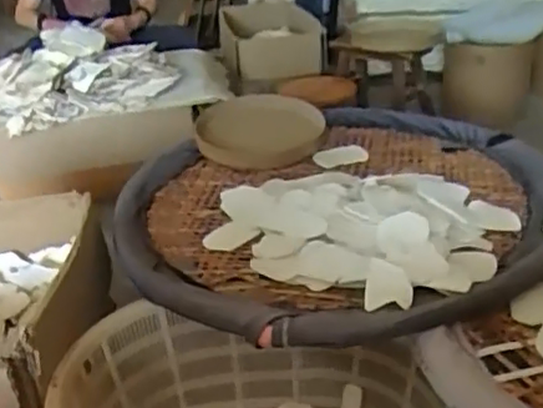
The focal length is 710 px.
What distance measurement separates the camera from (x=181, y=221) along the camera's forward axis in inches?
61.00

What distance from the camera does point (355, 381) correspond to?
1.261m

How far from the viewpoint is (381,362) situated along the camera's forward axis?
1240 millimetres

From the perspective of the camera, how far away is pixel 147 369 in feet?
4.147

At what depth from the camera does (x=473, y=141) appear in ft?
5.383

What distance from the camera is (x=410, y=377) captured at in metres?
1.154

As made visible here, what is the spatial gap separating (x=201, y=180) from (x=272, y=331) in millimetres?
723

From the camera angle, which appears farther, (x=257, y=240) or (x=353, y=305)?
(x=257, y=240)

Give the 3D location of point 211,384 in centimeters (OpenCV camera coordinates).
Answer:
(-11.1, 33.1, 128.7)

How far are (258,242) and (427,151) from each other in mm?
527

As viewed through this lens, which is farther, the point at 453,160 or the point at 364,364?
the point at 453,160

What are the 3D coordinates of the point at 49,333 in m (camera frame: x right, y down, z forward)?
(-0.439, 0.256, 1.376)

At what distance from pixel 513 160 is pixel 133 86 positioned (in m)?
1.400

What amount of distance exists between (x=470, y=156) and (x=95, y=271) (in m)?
0.845

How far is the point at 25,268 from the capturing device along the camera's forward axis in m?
1.446

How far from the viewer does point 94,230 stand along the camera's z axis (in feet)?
4.953

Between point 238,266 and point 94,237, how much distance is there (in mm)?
407

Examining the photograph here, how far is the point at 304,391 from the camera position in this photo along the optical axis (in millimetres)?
1284

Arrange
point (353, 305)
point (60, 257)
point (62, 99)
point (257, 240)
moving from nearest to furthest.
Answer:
1. point (353, 305)
2. point (257, 240)
3. point (60, 257)
4. point (62, 99)

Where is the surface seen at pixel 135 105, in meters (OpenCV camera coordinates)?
(-0.459, -0.331, 2.355)

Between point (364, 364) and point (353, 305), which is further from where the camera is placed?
point (364, 364)

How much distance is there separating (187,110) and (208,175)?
672mm

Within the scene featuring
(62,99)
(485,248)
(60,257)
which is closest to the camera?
(485,248)
